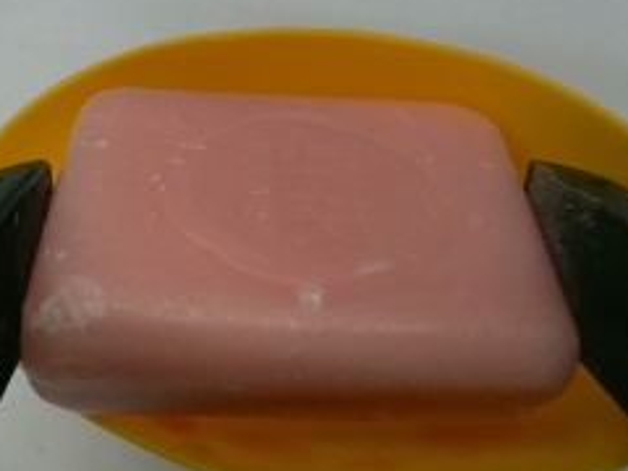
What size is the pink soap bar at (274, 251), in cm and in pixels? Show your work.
Physical size ~ 6.8 cm
Endpoints: (40, 251), (542, 251)
Size in the image = 542 - 40 = 502 px
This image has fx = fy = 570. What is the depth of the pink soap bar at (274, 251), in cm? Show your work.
Distance = focal length * physical size / size in the image = 570 * 6.8 / 502 = 7.7 cm
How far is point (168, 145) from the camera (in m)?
0.083
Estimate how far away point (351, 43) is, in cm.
9.9
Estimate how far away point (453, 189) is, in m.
0.080
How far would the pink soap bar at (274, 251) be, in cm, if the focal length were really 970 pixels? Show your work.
Distance = focal length * physical size / size in the image = 970 * 6.8 / 502 = 13.1 cm
